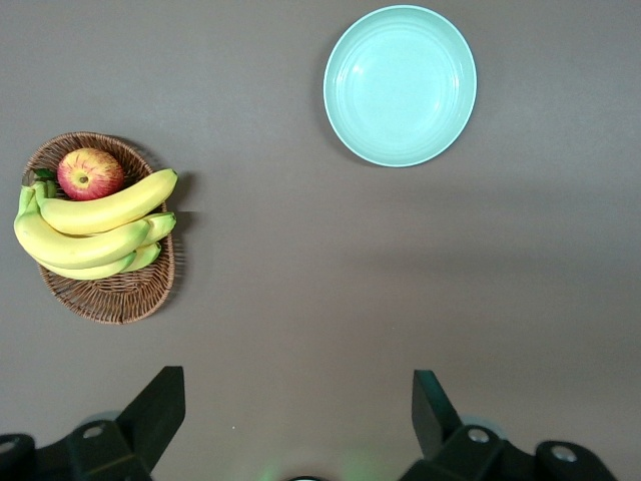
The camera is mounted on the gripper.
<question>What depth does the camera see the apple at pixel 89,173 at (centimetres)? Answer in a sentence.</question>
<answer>Its depth is about 49.2cm.</answer>
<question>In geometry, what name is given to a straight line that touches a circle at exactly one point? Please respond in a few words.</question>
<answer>A tangent line</answer>
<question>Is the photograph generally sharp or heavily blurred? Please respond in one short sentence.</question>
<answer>The photograph is generally sharp.</answer>
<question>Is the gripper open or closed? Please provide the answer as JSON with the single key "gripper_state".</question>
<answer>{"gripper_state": "open"}</answer>
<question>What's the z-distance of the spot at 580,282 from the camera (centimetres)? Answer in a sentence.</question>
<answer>Its depth is about 58.5cm.</answer>
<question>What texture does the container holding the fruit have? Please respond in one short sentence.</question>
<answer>It has a woven, wicker-like texture.</answer>
